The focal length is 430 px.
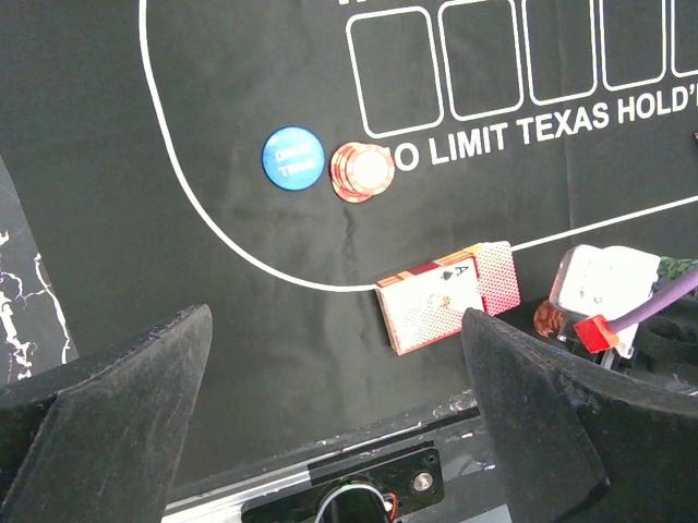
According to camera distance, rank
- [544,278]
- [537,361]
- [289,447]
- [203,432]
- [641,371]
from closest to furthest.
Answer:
[537,361]
[641,371]
[203,432]
[289,447]
[544,278]

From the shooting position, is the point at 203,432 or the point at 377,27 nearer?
the point at 377,27

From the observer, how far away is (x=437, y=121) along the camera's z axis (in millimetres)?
362

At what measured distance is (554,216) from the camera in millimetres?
409

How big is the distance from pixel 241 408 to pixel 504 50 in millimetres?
384

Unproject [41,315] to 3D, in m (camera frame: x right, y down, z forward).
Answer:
(-0.225, 0.038, 0.318)

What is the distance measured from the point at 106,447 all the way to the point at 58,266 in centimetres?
28.4

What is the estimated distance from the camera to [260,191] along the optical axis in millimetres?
339

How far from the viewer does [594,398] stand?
74 mm

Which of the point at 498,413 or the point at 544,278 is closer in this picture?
the point at 498,413

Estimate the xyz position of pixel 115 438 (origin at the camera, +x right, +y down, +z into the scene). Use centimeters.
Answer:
(-4.7, 3.6, 8.8)

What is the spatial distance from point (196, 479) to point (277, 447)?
0.08 m

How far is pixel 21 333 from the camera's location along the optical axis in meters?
0.32

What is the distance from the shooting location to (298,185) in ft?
1.12

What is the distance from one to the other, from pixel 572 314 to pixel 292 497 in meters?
0.30

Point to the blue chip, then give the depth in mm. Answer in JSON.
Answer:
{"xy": [292, 158], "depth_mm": 335}

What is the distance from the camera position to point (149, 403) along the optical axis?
0.10 meters

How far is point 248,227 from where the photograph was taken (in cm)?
34.2
